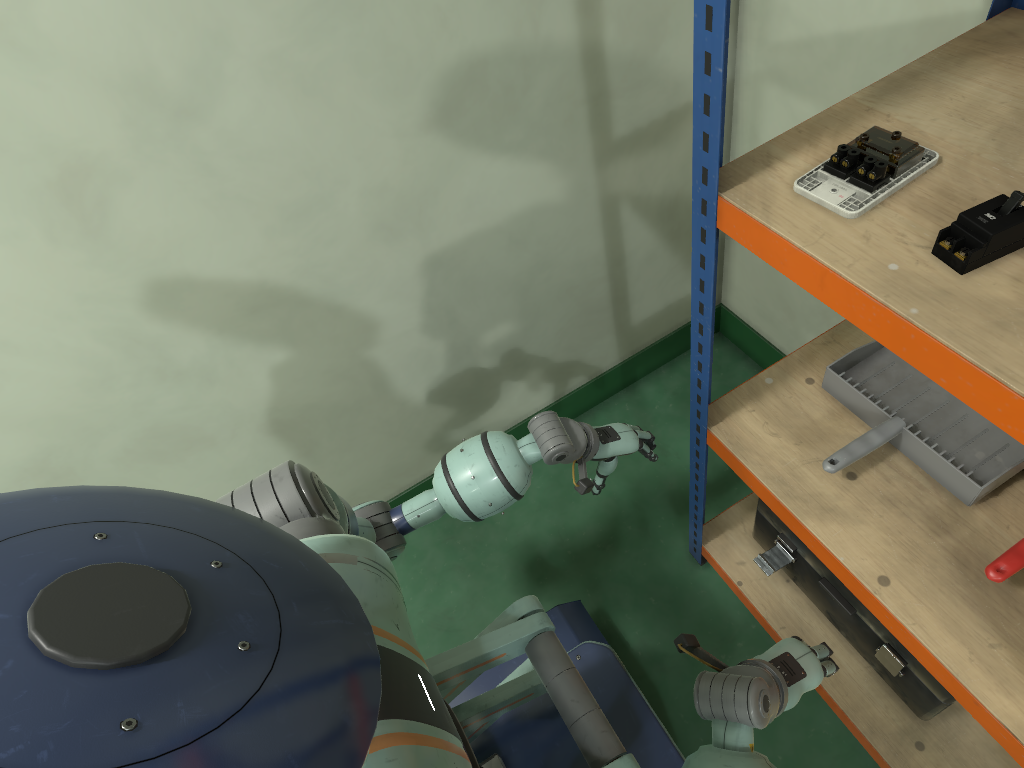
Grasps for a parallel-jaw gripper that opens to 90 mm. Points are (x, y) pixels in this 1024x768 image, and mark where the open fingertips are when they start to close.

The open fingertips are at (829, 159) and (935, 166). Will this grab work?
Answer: Yes

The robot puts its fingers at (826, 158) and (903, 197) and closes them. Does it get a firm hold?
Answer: Yes

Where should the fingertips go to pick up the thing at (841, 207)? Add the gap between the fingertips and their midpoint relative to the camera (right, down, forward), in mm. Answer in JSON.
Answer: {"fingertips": [[833, 149], [899, 195]], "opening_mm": 89, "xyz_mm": [333, -200, 617]}

